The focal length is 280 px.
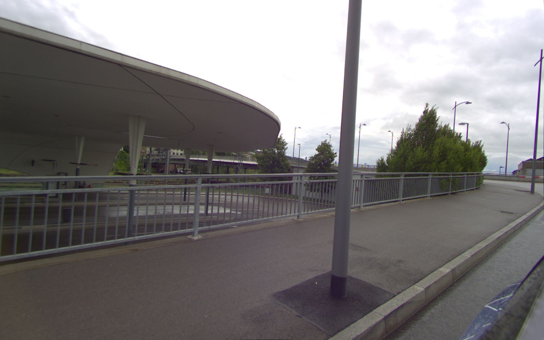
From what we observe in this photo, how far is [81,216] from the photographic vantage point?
22991mm

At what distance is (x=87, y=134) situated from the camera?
28.4 meters

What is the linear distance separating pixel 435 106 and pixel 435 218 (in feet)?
27.5

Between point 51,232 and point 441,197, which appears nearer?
point 441,197

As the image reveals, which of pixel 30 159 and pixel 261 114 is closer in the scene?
pixel 261 114

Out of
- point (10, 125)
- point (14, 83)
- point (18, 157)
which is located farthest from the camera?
point (18, 157)

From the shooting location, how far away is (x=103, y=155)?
130ft

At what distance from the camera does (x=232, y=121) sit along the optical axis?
14.6 meters

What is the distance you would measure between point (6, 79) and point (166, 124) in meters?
7.56

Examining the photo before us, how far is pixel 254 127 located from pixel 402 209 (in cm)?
1060

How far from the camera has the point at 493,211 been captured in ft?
28.5

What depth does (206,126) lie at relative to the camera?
50.9ft

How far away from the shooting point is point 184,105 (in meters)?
11.7

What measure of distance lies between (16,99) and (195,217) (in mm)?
16029

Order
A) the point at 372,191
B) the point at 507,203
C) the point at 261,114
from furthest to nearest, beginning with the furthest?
the point at 261,114 > the point at 507,203 > the point at 372,191

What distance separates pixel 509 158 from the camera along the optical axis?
140 feet

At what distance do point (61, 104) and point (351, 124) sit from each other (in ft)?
44.7

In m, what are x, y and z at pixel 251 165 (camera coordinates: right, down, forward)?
(-4.55, -0.36, 74.89)

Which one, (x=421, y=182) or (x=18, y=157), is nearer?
(x=421, y=182)

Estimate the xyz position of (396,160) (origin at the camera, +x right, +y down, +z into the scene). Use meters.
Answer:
(6.06, -0.28, 13.33)

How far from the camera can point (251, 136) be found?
20.2m

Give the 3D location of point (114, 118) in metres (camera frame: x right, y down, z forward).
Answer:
(-8.23, -2.48, 15.01)

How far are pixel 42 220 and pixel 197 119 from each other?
15.5 meters
